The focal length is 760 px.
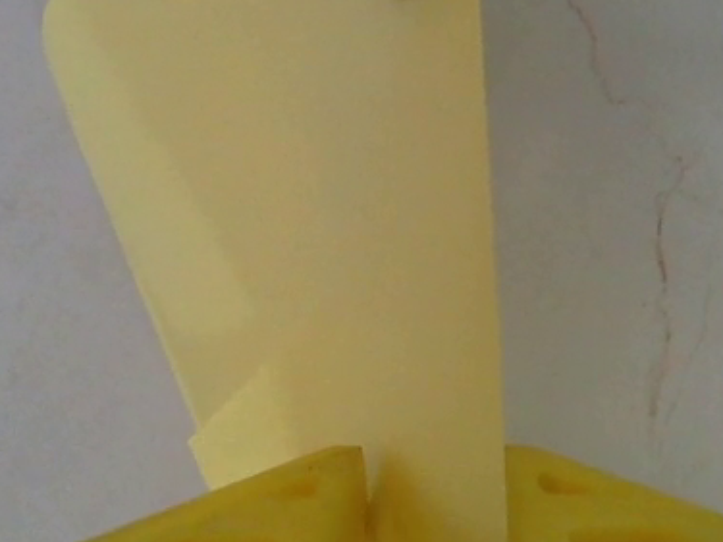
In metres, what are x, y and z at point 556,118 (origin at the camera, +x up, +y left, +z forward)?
(0.027, -0.035, 0.133)

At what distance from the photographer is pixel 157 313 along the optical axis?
14.4 cm

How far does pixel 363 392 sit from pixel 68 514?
0.07 metres

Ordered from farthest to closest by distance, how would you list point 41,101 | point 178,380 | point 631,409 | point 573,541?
point 41,101 > point 178,380 > point 631,409 > point 573,541

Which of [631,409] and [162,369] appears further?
[162,369]

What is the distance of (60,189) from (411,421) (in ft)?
0.34

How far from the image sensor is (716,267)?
0.388 feet

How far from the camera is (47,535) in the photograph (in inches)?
5.41

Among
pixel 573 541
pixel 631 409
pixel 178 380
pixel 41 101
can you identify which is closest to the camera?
pixel 573 541

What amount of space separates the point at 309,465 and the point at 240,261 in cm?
5.3

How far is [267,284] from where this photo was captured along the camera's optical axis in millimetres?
127

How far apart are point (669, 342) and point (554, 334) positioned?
18 millimetres

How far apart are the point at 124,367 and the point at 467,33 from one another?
98 millimetres

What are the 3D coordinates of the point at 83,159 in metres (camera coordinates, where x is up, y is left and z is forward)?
(0.023, 0.057, 0.159)

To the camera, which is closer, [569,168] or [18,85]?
[569,168]

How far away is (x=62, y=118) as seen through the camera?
16.4 centimetres

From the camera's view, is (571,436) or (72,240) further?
(72,240)

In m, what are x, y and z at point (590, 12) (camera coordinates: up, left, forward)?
(0.049, -0.043, 0.137)

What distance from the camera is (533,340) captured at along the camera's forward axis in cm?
12.3

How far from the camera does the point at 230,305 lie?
0.441 ft

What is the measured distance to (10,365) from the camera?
149mm

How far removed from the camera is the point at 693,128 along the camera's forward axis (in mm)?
125

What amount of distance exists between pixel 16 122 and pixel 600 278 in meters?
0.13
